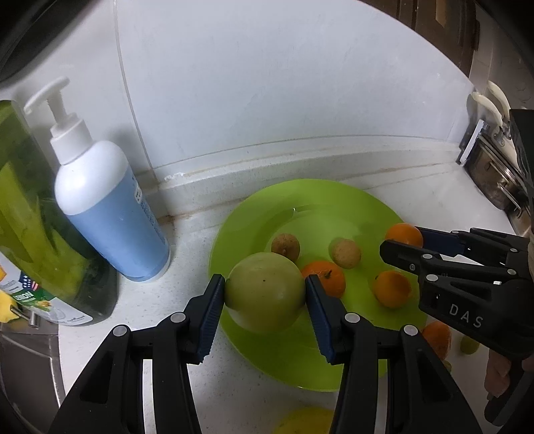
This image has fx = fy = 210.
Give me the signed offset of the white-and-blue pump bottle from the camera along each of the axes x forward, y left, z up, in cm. (9.7, 9.5, 1.0)
